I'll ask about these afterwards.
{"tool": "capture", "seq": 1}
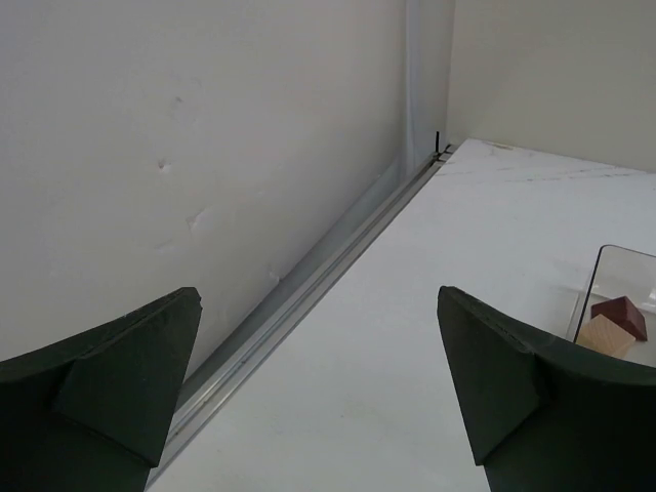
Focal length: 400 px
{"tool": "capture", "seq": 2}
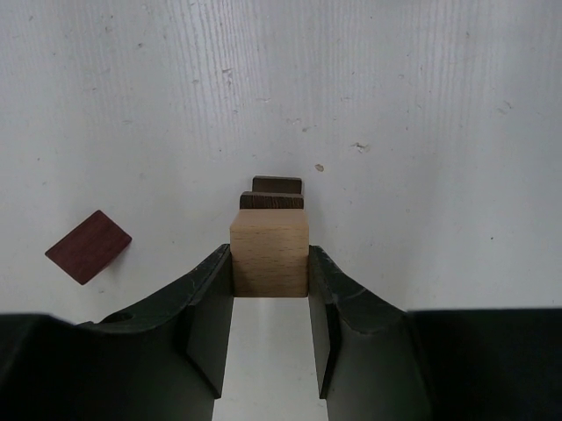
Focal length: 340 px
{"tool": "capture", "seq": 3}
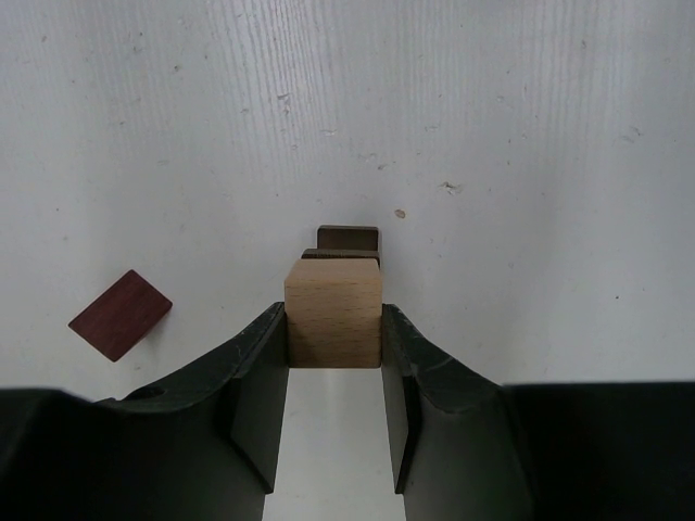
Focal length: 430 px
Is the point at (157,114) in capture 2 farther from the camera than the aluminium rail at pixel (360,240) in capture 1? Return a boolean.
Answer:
False
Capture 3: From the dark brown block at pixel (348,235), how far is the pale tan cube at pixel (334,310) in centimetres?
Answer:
7.9 centimetres
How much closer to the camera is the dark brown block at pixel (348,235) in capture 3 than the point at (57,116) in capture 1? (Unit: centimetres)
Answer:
3.6 centimetres
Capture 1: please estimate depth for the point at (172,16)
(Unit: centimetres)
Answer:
28.2 centimetres
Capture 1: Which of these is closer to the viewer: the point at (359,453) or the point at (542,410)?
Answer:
The point at (542,410)
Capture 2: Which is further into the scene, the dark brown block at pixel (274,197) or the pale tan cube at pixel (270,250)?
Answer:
The dark brown block
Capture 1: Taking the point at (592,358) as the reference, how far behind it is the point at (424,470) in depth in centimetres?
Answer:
19.3 centimetres
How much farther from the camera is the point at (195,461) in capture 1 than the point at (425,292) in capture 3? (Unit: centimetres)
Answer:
7.3 centimetres
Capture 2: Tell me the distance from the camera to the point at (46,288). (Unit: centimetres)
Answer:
23.8 centimetres
